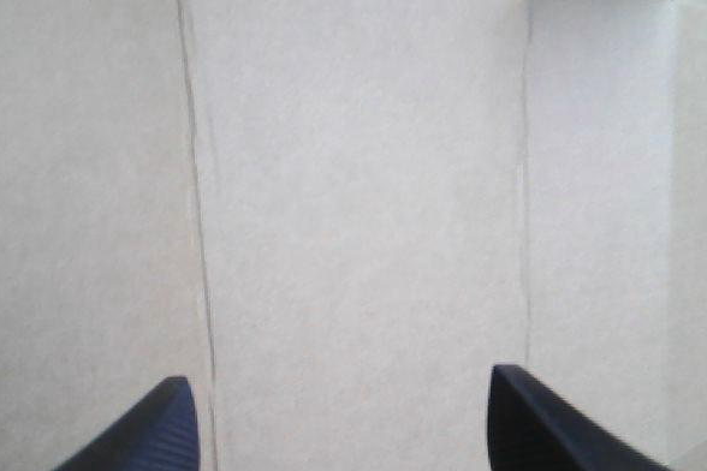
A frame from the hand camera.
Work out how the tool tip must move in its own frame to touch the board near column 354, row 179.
Right 1 cm, up 1 cm and forward 17 cm
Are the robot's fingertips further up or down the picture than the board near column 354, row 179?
Down
